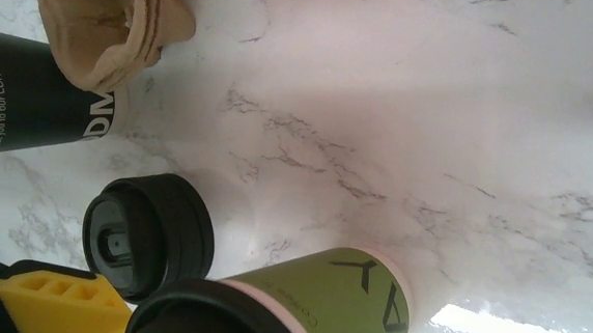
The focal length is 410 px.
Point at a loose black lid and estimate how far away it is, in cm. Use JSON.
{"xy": [147, 233], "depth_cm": 25.7}
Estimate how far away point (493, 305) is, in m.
0.19
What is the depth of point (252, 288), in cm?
13.3
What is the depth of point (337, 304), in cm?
15.2
